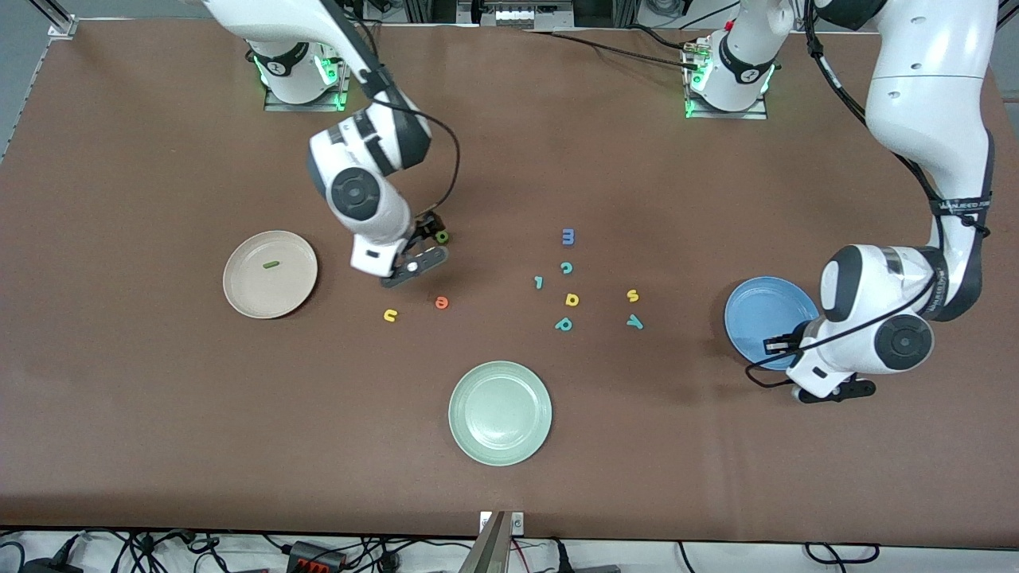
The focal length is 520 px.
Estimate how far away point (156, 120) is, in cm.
125.1
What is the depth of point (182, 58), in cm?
131.0
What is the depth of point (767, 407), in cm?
103.3
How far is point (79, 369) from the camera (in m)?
1.062
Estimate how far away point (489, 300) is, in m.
1.109
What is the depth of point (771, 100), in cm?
126.9
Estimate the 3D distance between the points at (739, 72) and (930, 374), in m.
0.745
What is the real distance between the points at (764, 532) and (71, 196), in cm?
163.7
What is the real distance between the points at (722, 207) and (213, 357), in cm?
114.1
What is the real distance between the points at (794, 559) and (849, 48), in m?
1.215
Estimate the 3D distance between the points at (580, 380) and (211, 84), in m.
1.145
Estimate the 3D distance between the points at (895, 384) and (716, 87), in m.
0.749
